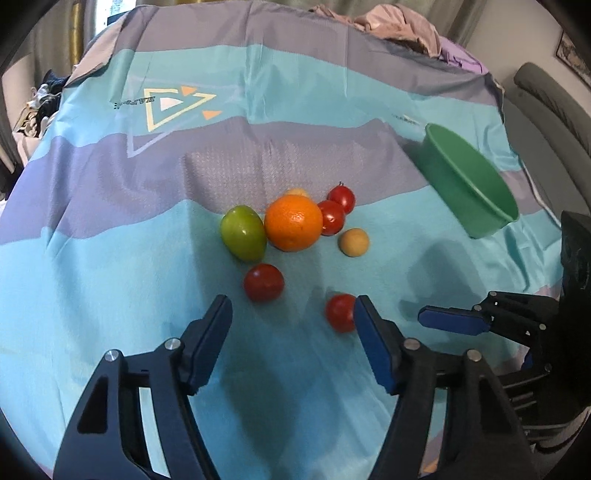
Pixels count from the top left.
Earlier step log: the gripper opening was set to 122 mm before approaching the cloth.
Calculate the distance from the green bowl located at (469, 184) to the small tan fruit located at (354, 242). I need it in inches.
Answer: Approx. 6.5 in.
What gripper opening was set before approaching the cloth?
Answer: 122 mm
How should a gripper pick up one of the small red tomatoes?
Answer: It should close slowly with light force so the soft tomato isn't crushed.
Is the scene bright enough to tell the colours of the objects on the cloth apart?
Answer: Yes, the scene is well lit and the colours are easy to tell apart.
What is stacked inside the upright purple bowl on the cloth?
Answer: The bowl is green rather than purple, and it is tipped on its side with nothing seen stacked in it.
